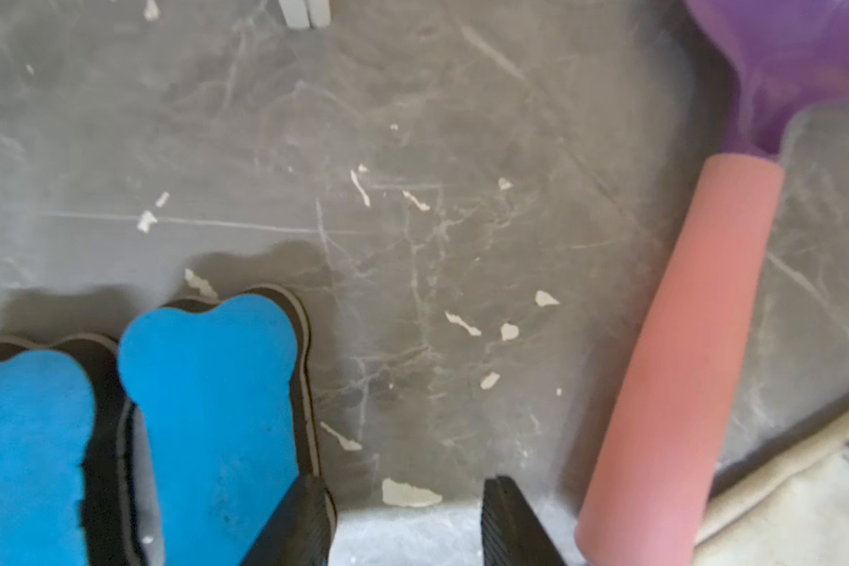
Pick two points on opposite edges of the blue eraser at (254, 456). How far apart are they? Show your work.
Real span ≈ 3.5 cm
Edge pixels: (154, 475), (315, 446)
Apparent span = √((315 − 154)² + (475 − 446)²) = 164 px
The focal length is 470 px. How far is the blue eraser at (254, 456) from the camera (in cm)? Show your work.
Distance from the camera = focal length × real span ÷ apparent span = 470 × 3.5 ÷ 164 = 10.0 cm
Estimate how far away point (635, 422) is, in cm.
11.8
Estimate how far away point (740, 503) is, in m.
0.129
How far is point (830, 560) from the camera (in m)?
0.132
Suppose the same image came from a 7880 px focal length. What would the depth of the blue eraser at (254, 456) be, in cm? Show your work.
Distance from the camera = focal length × real span ÷ apparent span = 7880 × 3.5 ÷ 164 = 168.2 cm
